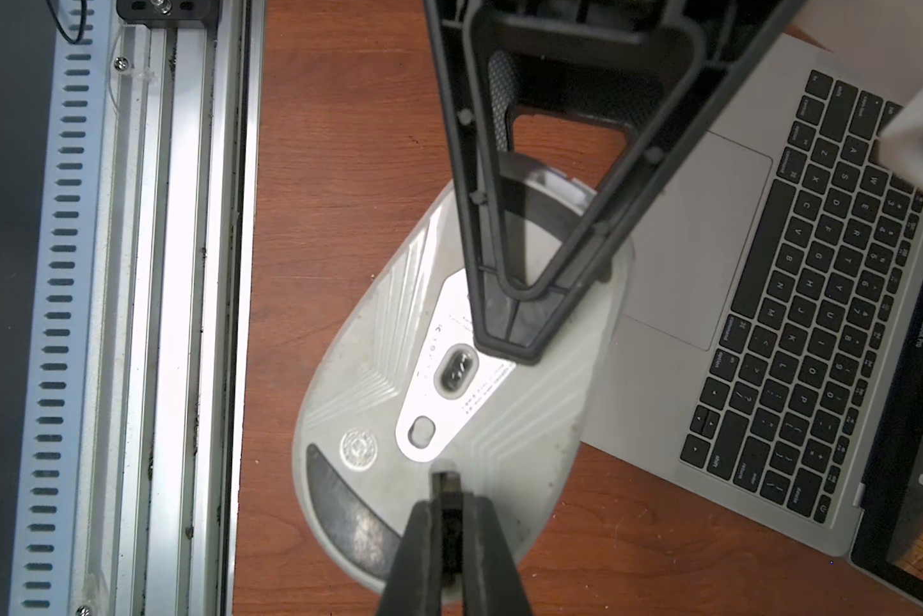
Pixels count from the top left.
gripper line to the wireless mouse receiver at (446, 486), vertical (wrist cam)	Up by 0.8 cm.
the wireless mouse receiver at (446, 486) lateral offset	Left by 0.2 cm.
